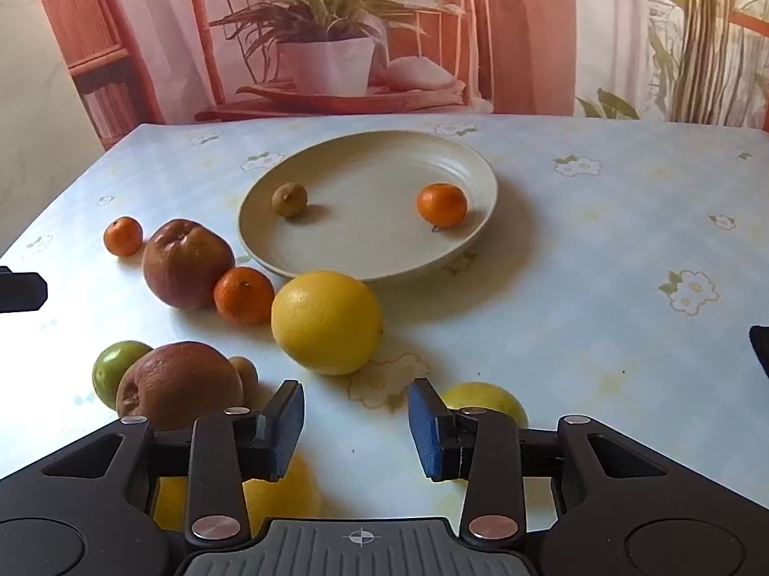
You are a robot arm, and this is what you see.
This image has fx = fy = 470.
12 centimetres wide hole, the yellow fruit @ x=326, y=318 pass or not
Yes.
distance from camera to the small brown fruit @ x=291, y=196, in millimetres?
364 millimetres.
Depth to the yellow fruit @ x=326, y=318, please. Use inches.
9.2 inches.
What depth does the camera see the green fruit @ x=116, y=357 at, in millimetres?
248 millimetres.
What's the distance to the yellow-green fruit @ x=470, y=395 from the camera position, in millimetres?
193 millimetres.
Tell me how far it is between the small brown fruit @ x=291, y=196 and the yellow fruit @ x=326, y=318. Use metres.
0.159 metres.
